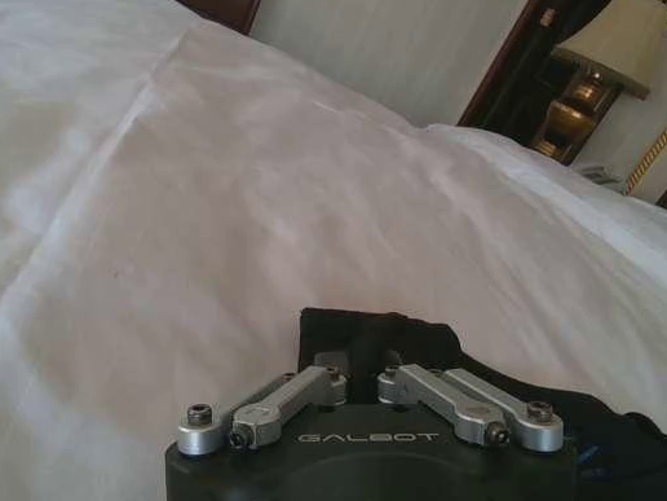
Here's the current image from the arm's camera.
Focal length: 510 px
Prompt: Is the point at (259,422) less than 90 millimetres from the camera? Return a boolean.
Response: false

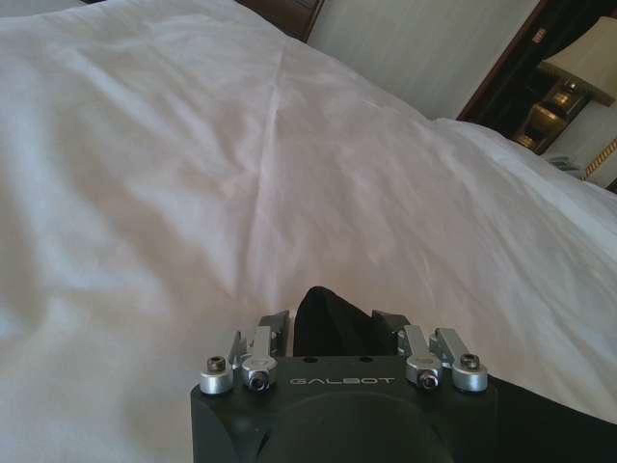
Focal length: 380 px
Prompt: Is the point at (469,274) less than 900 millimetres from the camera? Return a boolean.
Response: true

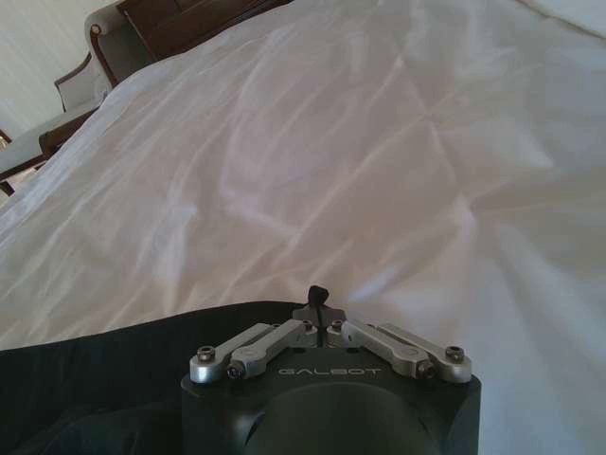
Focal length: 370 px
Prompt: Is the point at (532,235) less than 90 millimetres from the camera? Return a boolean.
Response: false

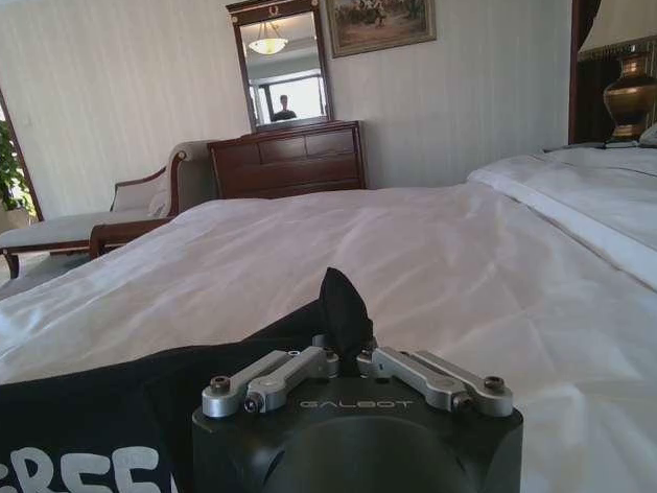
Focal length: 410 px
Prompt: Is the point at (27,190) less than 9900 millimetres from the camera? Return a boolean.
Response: true

